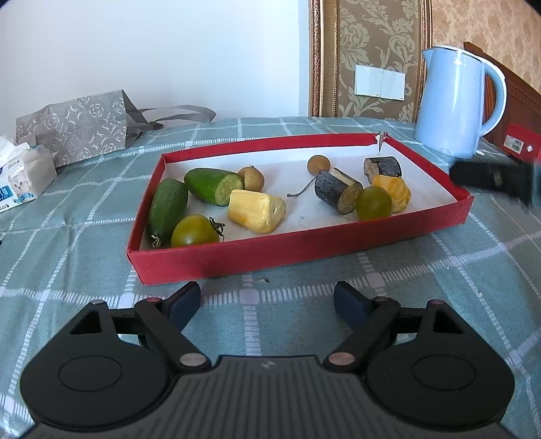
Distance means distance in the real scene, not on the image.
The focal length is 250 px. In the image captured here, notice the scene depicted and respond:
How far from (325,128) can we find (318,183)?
11.90 inches

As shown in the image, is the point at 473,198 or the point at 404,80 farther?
the point at 404,80

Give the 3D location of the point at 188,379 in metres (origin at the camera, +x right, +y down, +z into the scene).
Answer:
(-0.019, 0.038, 0.051)

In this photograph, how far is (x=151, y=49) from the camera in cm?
53.7

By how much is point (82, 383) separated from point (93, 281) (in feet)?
0.522

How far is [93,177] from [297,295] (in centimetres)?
36.5

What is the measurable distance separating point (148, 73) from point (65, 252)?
0.624 m

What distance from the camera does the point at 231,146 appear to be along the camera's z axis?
1.017 ft

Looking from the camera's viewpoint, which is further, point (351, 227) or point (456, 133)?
point (456, 133)

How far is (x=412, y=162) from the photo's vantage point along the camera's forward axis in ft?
0.949

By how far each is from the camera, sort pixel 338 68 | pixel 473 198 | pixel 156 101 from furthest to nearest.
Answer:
pixel 156 101 → pixel 338 68 → pixel 473 198

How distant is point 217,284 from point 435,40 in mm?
989

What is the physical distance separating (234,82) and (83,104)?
1.421 ft

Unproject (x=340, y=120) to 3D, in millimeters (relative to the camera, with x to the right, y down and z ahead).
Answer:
(175, -249, 552)

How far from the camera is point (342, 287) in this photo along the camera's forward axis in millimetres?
128

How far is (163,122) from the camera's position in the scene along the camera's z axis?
1.762ft

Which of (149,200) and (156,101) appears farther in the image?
(156,101)

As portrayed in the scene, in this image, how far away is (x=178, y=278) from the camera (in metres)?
0.166

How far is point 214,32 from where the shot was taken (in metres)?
0.545

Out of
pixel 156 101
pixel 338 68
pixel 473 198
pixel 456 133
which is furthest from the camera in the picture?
pixel 156 101

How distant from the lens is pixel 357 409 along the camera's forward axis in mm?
41

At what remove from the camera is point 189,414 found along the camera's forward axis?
0.040 meters

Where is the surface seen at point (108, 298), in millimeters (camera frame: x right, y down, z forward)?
(-119, 55, 155)
